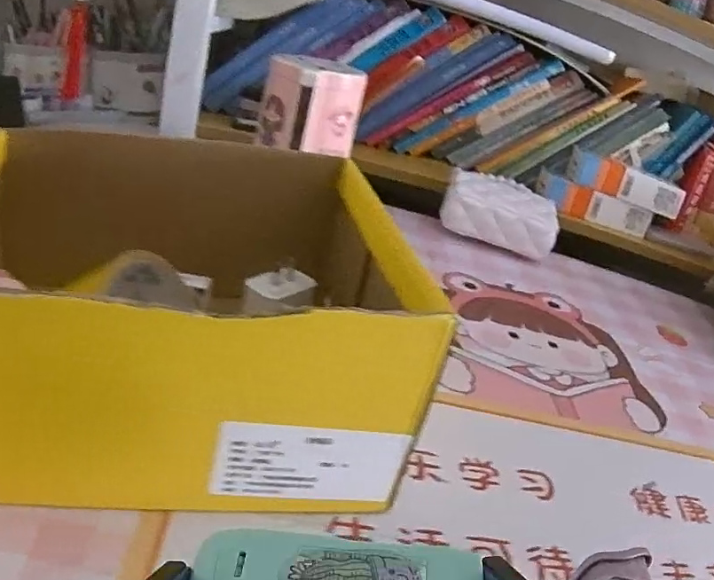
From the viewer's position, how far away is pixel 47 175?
1.307 feet

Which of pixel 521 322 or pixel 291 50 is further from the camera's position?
pixel 291 50

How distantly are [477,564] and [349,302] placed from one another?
279 mm

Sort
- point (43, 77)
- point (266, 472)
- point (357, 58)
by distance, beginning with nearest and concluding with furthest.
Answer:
point (266, 472), point (357, 58), point (43, 77)

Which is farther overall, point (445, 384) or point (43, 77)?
point (43, 77)

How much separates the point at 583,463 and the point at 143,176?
1.121 feet

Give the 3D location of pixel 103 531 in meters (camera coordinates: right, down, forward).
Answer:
(-0.115, 0.105, 0.267)

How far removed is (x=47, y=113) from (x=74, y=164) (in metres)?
0.478

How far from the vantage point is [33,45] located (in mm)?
843

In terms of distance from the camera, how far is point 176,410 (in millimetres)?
259

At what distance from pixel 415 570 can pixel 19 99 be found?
82.5cm

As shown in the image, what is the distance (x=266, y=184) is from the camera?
43.8 cm

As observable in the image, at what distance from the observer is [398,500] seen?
1.089 feet

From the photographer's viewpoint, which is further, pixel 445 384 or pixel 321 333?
pixel 445 384

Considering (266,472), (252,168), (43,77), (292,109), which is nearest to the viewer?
(266,472)

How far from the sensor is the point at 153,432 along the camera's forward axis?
0.858 ft

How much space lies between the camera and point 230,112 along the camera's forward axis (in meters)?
0.788

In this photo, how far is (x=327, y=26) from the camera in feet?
2.470

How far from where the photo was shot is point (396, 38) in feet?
2.476

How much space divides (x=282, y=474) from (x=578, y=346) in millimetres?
345

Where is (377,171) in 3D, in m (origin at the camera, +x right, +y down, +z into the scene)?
(0.024, -0.138, 0.761)

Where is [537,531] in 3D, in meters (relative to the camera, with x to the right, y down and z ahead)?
(0.100, 0.129, 0.335)

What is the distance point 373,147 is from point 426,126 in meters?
0.069
